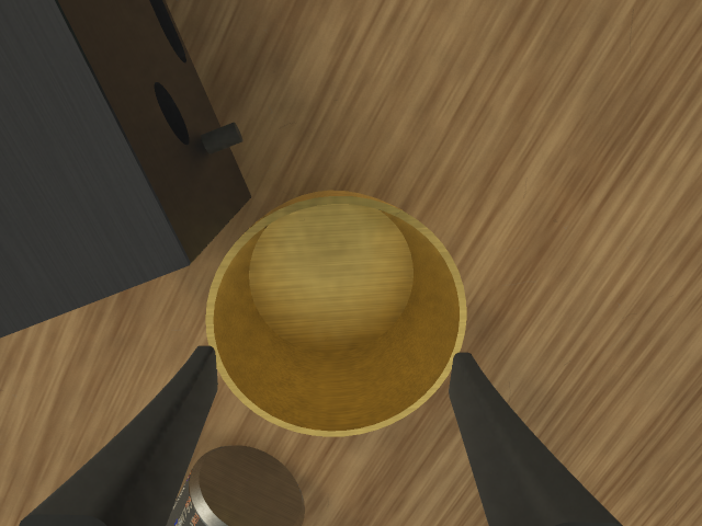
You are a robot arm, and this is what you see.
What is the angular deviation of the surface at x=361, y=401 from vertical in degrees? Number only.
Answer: 4
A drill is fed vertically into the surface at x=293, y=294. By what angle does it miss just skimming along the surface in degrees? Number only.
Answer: 90
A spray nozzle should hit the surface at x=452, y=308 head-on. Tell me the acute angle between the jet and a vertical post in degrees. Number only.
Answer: 87
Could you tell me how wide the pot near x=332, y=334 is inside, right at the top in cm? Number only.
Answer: 11.3
